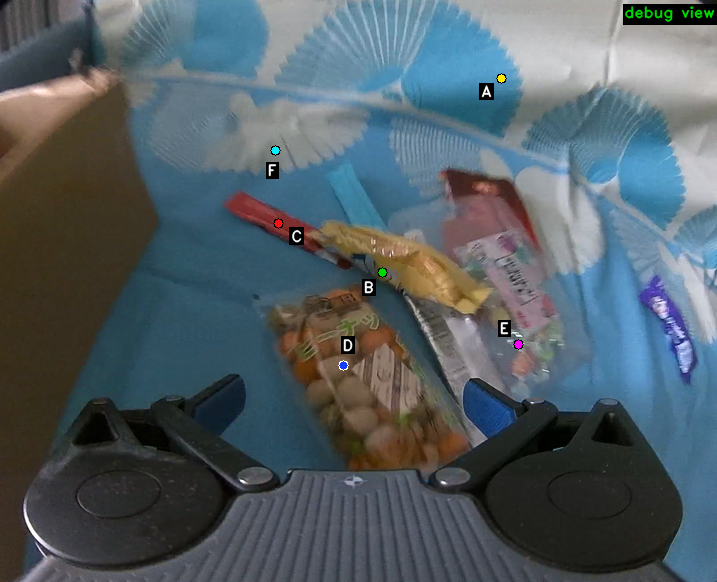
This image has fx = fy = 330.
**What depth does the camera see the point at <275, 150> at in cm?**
28.8 centimeters.

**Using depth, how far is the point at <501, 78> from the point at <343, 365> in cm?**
33.4 centimeters.

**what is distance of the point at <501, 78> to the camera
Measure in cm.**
27.7 centimeters.

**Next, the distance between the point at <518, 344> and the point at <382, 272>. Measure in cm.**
10.1 centimeters.

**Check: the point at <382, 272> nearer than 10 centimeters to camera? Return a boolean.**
False

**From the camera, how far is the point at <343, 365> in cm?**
17.0 centimeters.

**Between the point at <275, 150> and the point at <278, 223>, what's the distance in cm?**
10.4 centimeters.

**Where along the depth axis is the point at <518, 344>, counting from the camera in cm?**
19.9 centimeters.

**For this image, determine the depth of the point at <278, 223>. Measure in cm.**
23.3 centimeters.

